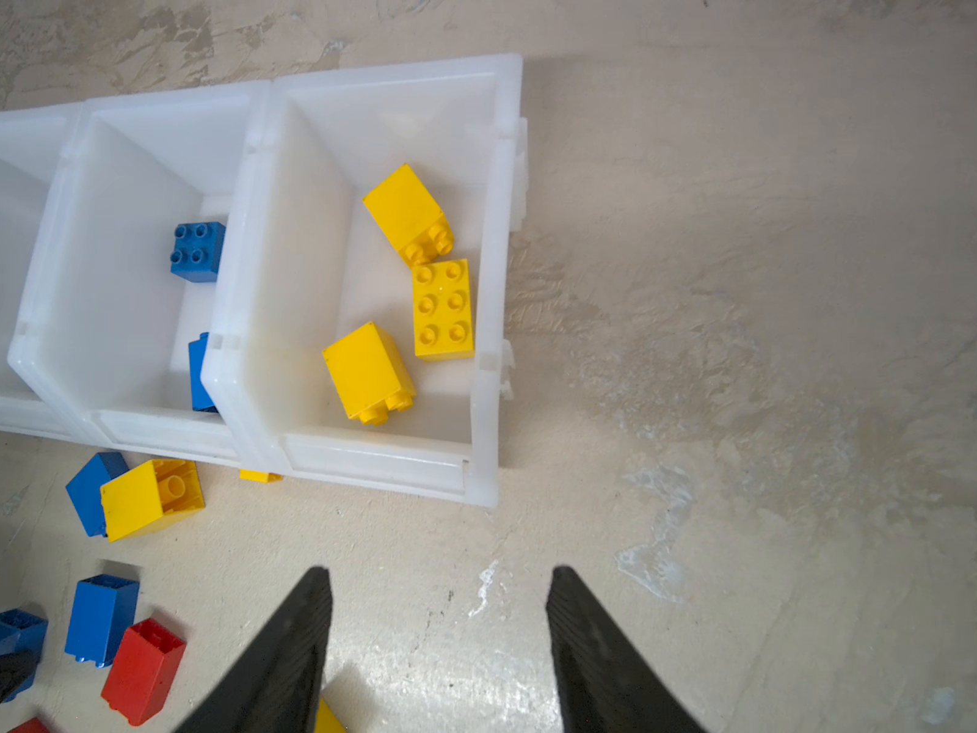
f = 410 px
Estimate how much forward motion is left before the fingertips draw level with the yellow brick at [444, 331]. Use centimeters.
Around 14.1 cm to go.
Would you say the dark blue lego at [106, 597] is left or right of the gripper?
My answer: left.
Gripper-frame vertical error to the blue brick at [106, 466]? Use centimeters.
Move the gripper 9.0 cm down.
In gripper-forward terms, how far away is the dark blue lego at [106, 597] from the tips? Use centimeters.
I'd say 10.3 cm.
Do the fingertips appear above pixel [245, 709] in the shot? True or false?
True.
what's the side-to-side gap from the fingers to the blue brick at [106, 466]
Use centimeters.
Probably 21.3 cm to the left.
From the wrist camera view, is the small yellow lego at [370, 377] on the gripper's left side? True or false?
true
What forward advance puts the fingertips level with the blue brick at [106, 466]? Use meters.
0.150 m forward.
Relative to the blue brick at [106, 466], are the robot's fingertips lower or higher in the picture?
In the picture, the robot's fingertips appear lower than the blue brick at [106, 466].
